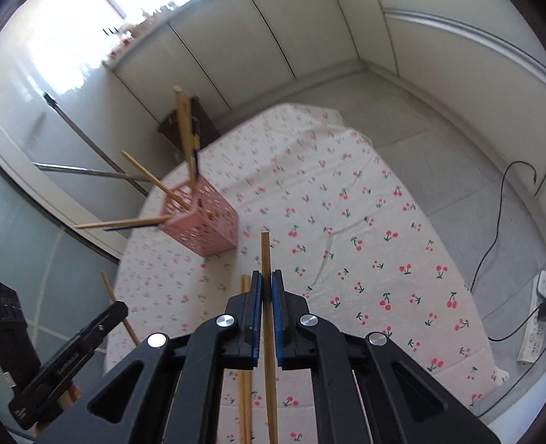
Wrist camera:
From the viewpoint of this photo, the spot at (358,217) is 0.263 meters away.
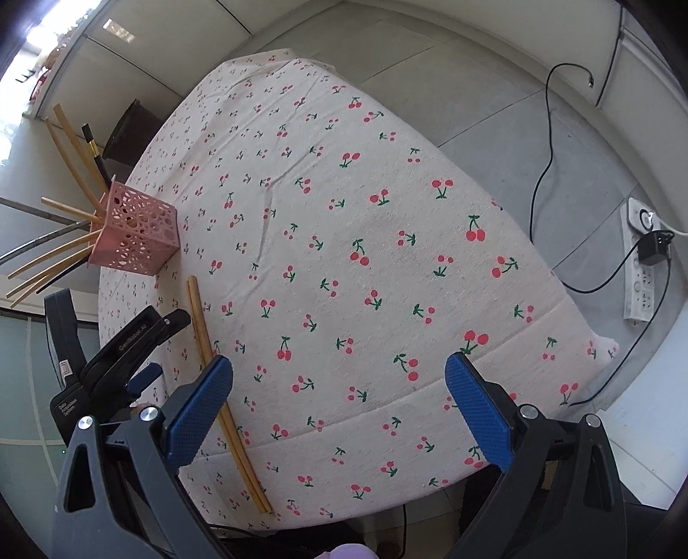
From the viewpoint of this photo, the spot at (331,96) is 0.210 meters away.
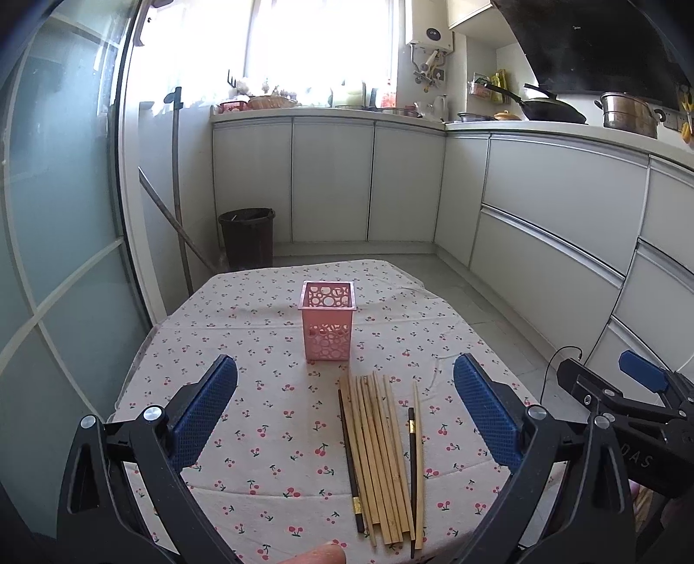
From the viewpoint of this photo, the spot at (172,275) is 0.759 meters away.
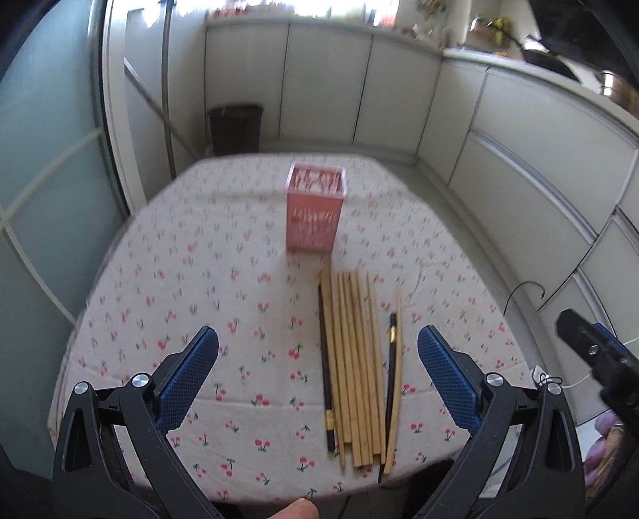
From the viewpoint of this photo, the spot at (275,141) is 1.209 meters away.
